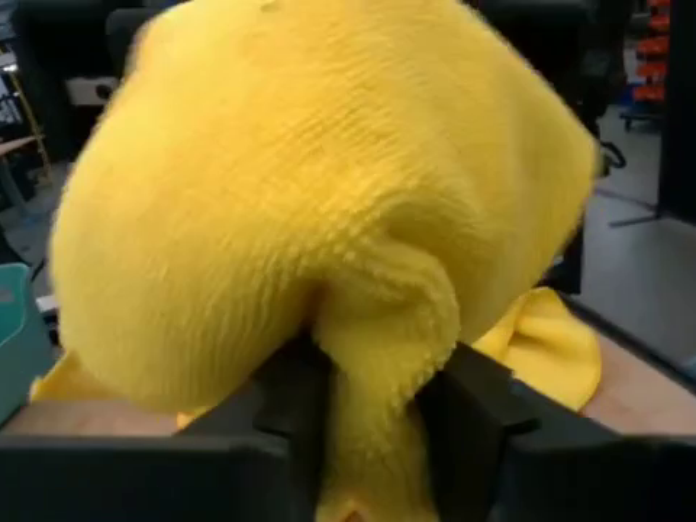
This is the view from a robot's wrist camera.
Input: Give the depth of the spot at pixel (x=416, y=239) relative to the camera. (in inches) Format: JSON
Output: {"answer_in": 3.1}
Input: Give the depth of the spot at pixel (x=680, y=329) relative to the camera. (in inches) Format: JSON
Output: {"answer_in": 62.7}
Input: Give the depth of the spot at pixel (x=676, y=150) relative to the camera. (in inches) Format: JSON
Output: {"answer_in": 84.6}
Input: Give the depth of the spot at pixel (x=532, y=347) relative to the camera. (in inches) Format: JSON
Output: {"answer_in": 15.4}
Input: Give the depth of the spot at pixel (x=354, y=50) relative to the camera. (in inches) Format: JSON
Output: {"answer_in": 3.2}
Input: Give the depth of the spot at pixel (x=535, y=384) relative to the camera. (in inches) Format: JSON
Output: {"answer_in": 14.1}
